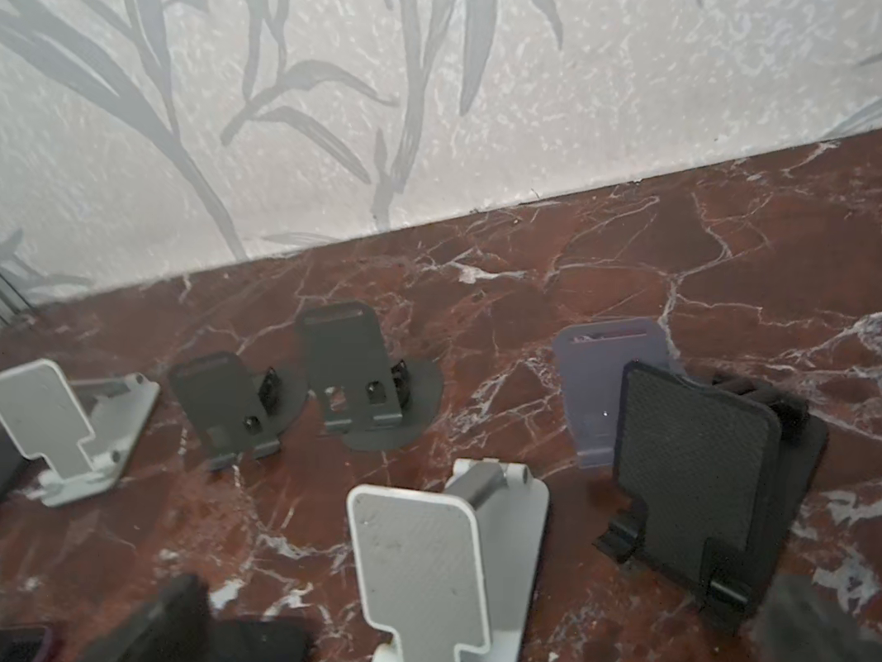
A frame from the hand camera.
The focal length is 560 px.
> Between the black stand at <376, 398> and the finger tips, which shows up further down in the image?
The finger tips
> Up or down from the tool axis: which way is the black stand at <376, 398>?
Down
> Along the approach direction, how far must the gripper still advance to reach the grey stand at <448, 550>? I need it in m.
0.105m
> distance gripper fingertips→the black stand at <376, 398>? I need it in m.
0.295m
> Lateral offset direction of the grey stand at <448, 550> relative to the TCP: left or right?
Left
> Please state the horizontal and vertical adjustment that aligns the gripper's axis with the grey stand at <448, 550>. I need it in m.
0.011m left, 0.118m down
